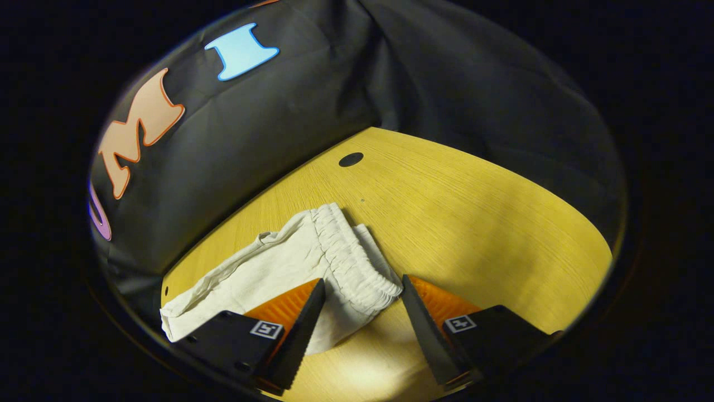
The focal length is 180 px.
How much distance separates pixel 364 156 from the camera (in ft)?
1.091

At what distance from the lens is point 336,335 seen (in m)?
0.107

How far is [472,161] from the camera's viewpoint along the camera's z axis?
0.662 feet

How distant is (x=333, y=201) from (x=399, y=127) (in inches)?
19.00

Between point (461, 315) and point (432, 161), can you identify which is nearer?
point (461, 315)

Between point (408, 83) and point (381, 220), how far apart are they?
2.004 feet

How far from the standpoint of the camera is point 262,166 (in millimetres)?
436

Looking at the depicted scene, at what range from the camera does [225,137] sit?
338mm

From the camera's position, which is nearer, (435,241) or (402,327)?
(402,327)

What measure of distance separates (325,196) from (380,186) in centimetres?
9.1

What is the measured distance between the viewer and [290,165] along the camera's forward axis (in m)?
0.479

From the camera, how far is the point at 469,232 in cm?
13.9

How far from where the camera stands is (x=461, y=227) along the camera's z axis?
14.6 centimetres

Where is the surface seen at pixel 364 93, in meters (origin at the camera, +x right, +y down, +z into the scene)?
(0.021, -0.409, 0.471)

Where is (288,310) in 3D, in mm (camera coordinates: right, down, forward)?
(-42, 72, 84)

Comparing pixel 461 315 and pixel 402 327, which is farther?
pixel 402 327

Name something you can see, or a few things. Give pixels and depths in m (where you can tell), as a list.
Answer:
- elastic waistband (346, 257)
- table (474, 223): 0.142 m

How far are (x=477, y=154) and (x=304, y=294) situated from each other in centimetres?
69.5
